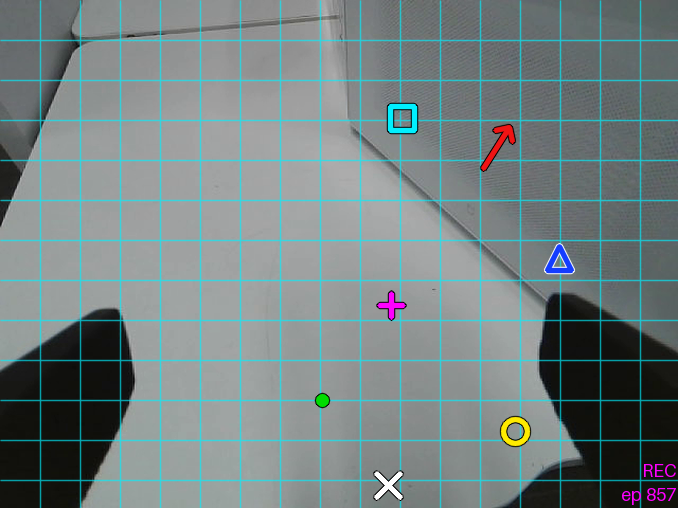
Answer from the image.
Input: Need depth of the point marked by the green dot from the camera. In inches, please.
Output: 14.7 inches
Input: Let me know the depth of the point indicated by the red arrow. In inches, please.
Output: 14.0 inches
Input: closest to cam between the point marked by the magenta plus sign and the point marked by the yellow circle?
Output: the point marked by the yellow circle
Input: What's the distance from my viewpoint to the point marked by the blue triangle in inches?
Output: 14.8 inches
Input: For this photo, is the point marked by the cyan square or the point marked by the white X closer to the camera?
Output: the point marked by the white X
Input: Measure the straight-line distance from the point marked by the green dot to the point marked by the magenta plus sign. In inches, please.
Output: 3.7 inches
